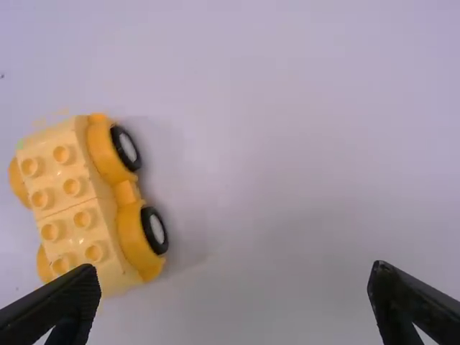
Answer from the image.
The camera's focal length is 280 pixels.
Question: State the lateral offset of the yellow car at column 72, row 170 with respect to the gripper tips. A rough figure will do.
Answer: I'd say 7 cm left.

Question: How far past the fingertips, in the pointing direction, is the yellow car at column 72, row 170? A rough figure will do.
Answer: Still 5 cm.

